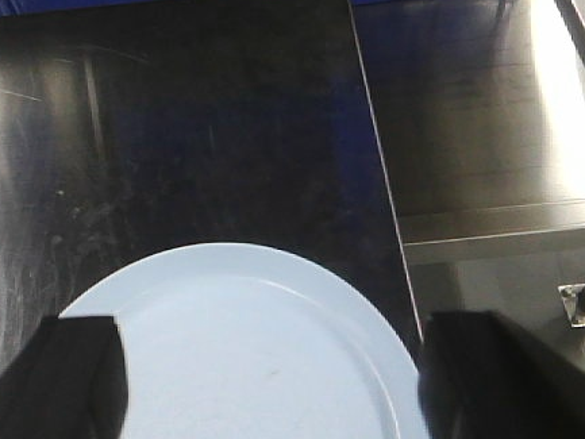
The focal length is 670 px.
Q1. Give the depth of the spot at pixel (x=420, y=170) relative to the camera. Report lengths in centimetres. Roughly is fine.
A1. It's 86 cm away.

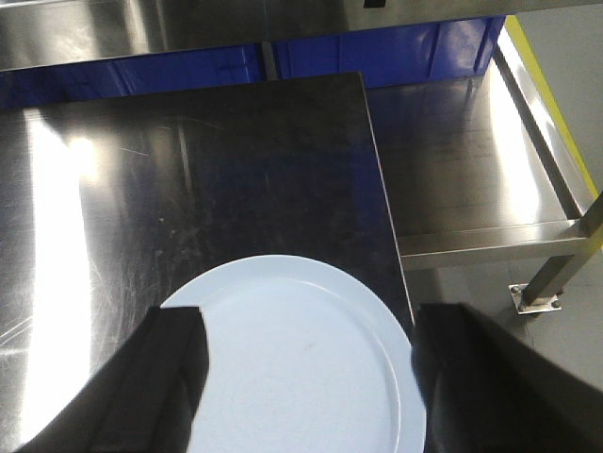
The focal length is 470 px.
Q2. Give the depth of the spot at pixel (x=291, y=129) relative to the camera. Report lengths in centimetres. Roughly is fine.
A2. It's 43 cm away.

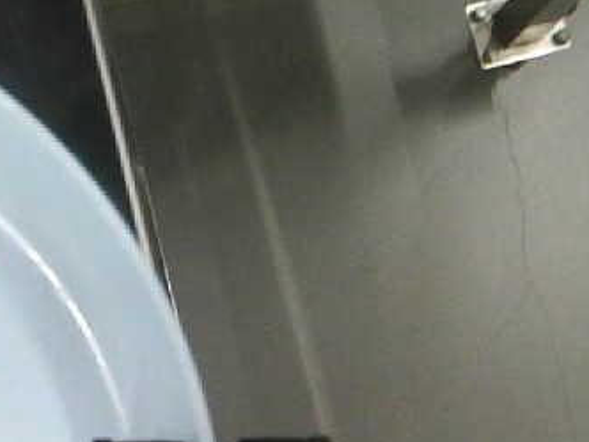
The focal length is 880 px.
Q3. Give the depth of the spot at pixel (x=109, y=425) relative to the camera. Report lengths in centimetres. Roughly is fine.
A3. It's 15 cm away.

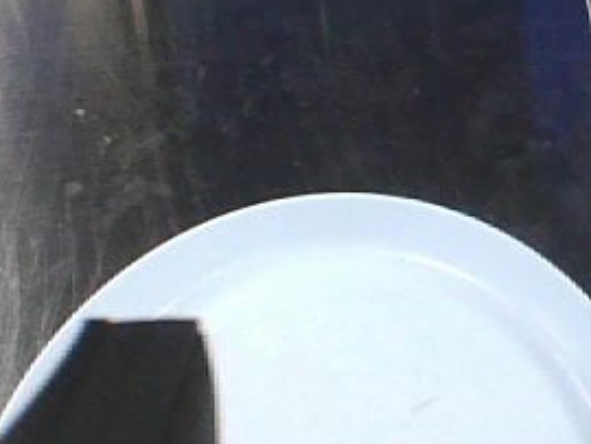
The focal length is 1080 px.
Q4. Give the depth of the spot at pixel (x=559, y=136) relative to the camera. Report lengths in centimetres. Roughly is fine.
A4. It's 35 cm away.

